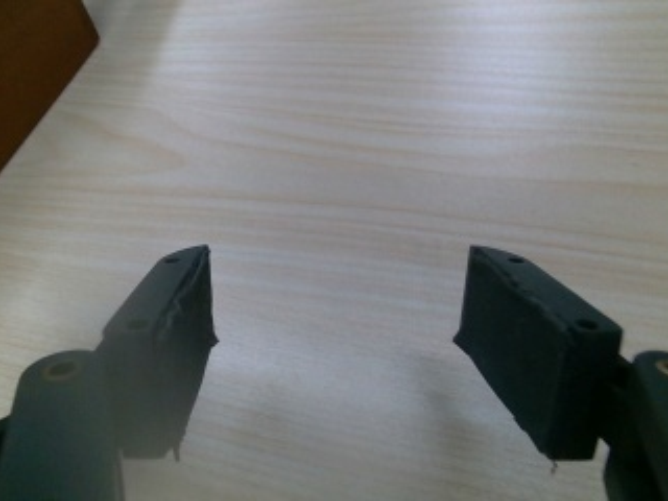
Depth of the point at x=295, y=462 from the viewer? 11.8 centimetres.
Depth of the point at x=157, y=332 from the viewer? 6.8 centimetres.
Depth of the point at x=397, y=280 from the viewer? 14.5 centimetres.
